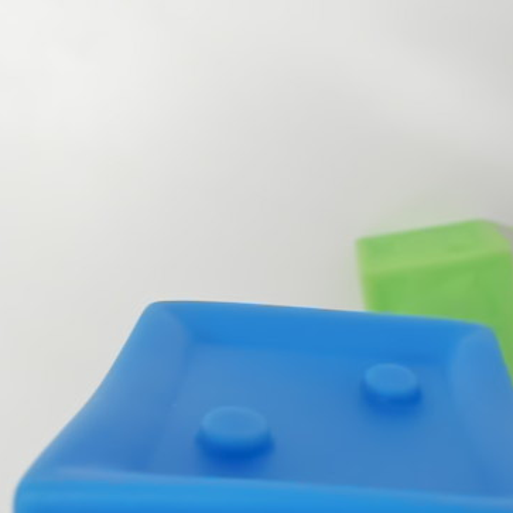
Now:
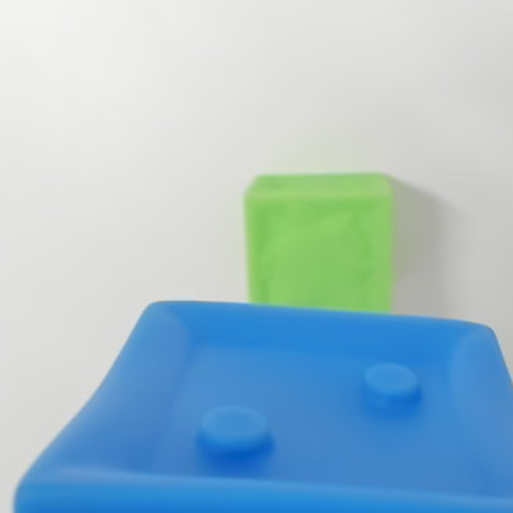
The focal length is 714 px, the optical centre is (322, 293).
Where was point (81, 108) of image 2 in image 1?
[176, 198]
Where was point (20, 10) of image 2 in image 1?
[107, 113]
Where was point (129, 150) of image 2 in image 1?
[227, 232]
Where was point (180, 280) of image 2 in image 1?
hidden
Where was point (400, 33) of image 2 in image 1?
[488, 77]
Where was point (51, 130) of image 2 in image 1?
[149, 224]
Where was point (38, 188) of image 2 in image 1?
[143, 282]
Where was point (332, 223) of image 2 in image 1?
[455, 287]
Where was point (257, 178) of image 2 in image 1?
[359, 243]
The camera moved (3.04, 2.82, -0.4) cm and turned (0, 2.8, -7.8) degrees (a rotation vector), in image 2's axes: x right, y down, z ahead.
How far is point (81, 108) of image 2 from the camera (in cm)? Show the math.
In image 1: (176, 198)
Lens distortion: small
With the camera's turn undone = (176, 198) rotated by (0, -2.8, 7.8) degrees = (154, 175)
Parallax in x = 154 - 81 = 73 px
Pixels from centre = 154 - 322 = -168 px
Depth = (focal length · move right - pixels from centre · move ahead) / parallax = (714 · 3.04 - (-168) · (-0.4)) / 73 = (2170.56 - 67.2) / 73 = 2103.36 / 73 = 28.8 cm
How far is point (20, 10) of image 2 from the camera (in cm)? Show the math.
In image 1: (107, 113)
Lens distortion: small
With the camera's turn undone = (107, 113) rotated by (0, -2.8, 7.8) degrees = (95, 80)
Parallax in x = 95 - 20 = 75 px
Pixels from centre = 95 - 322 = -227 px
Depth = (focal length · move right - pixels from centre · move ahead) / parallax = (714 · 3.04 - (-227) · (-0.4)) / 75 = (2170.56 - 90.8) / 75 = 2079.76 / 75 = 27.7 cm
